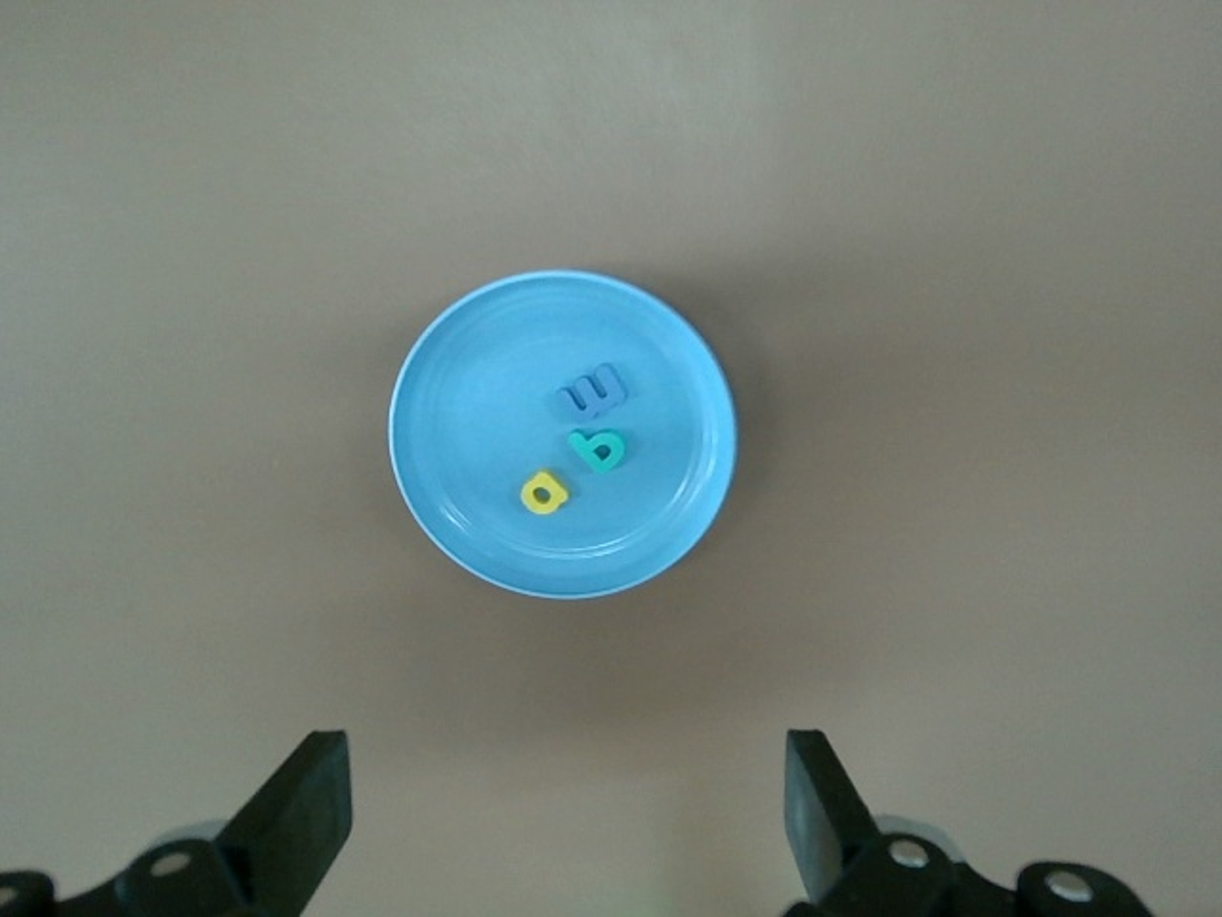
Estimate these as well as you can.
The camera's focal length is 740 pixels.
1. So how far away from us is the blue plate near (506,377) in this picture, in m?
The depth is 0.426m.
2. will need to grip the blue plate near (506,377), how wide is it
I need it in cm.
I'd estimate 19.6cm.
